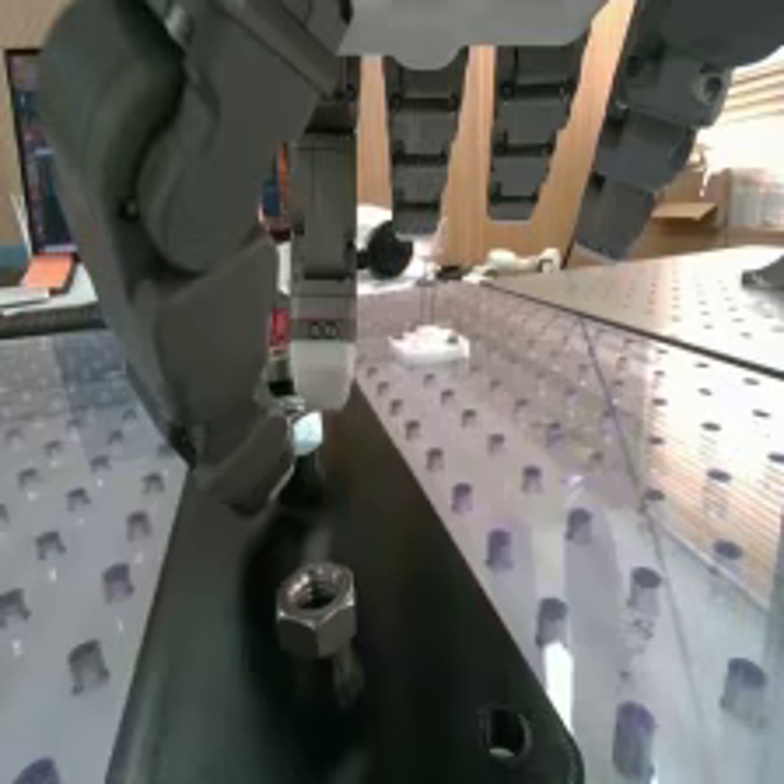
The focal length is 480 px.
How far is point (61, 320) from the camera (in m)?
0.86
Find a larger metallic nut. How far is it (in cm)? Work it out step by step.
Position in the image: (320, 617)
Endpoints: (278, 610), (355, 610)
Apparent size = 355 - 278 = 77 px
Actual size: about 1.2 cm
Distance = focal length * actual size / apparent size = 480 * 1.2 / 77 = 7.5 cm
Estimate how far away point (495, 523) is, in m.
0.14
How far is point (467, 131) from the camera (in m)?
2.66
